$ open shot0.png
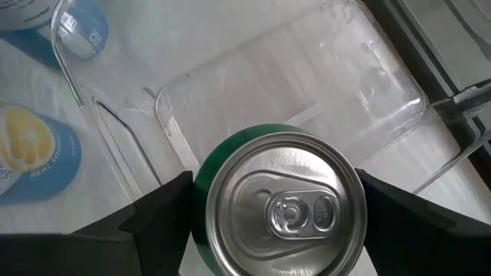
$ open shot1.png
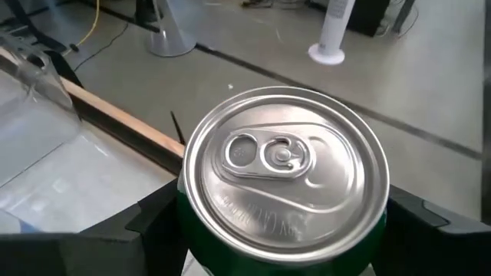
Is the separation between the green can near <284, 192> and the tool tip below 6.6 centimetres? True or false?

true

